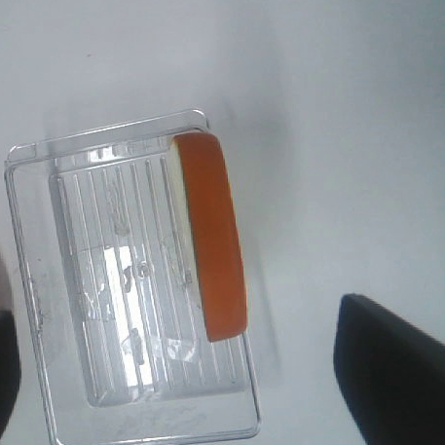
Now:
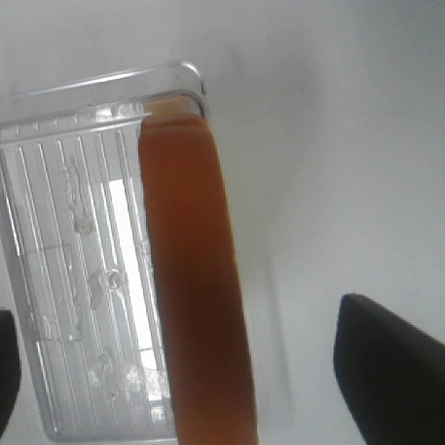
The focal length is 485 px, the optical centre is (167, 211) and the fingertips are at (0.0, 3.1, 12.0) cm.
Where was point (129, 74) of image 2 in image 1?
[156, 118]
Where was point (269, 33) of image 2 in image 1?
[252, 91]
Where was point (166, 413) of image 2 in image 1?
[183, 375]
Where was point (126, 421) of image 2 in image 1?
[151, 384]
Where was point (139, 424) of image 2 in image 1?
[162, 386]
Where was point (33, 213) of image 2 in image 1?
[83, 222]
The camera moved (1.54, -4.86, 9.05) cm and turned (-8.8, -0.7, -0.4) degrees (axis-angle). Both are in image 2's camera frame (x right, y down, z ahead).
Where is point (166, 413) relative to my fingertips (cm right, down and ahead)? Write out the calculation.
Same point in image 1: (183, 375)
Lens distortion: small
Without the rotation = (183, 375) rotated by (8.8, 0.7, 0.4) degrees = (187, 296)
Disparity in y = 296 - 413 = -117 px
Pixels from centre = 296 - 211 = 85 px
Depth = (focal length * move down - pixels from centre * move ahead) / disparity = (485 * (-4.86) - 85 * 9.05) / (-117) = (-2357.1 - 769.25) / (-117) = -3126.35 / (-117) = 26.7 cm
Right of the camera = (x - centre x) * depth / focal length = (166 - 167) * 26.7 / 485 = -0.1 cm
Down from the camera = (y - centre y) * depth / focal length = (413 - 211) * 26.7 / 485 = 11.1 cm
From the fingertips = (right, down, depth) - fingertips = (-0.1, 11.1, 26.7) - (0.0, 3.1, 12.0) = (-0.1, 8.0, 14.7) cm
Between the fingers? no
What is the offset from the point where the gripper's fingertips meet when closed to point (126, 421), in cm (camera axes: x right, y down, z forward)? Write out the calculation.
Same point in image 1: (151, 384)
Lens distortion: small
Without the rotation = (151, 384) rotated by (8.8, 0.7, 0.4) degrees = (157, 304)
Disparity in y = 304 - 421 = -117 px
Pixels from centre = 304 - 211 = 93 px
Depth = (focal length * move down - pixels from centre * move ahead) / disparity = (485 * (-4.86) - 93 * 9.05) / (-117) = (-2357.1 - 841.65) / (-117) = -3198.75 / (-117) = 27.3 cm
Right of the camera ≈ -2.3 cm
Down from the camera ≈ 11.7 cm
From the fingertips = (right, down, depth) - fingertips = (-2.3, 11.7, 27.3) - (0.0, 3.1, 12.0) = (-2.3, 8.6, 15.3) cm
Between the fingers? no
